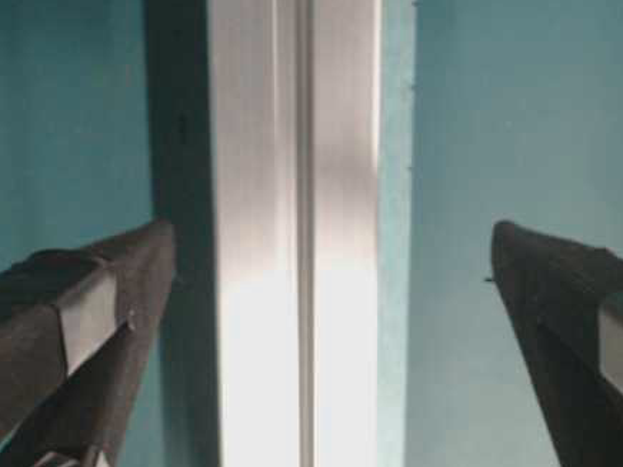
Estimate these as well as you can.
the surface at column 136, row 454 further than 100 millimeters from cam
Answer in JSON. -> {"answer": true}
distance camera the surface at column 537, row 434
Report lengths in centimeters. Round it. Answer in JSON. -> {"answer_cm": 23}
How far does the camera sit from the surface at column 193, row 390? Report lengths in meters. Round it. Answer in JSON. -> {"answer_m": 0.23}
